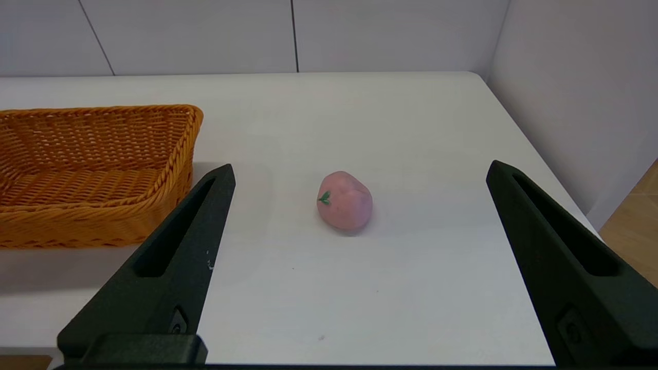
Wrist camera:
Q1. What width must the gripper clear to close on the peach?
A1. 5.6 cm

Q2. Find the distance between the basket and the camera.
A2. 32.9 cm

